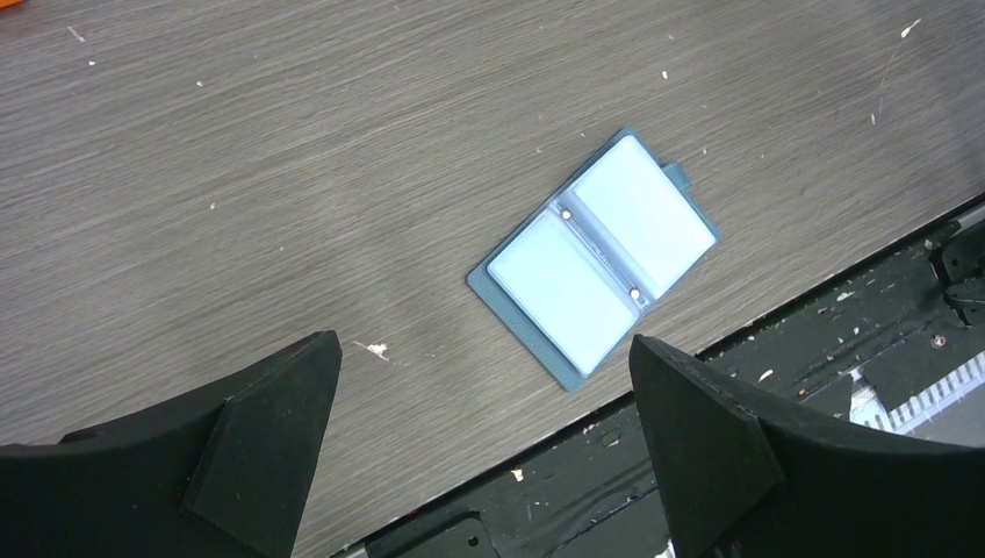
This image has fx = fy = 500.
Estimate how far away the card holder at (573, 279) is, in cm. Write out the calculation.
Physical size ≈ 16.0 cm
Opposite edges: (518, 337), (686, 176)
Size in pixels = √((686 - 518)² + (337 - 176)²) = 233 px
Depth = focal length · physical size / size in pixels = 500 · 16.0 / 233 = 34.3 cm
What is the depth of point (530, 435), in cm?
32.6
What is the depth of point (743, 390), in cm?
9.8
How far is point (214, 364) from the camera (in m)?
0.288
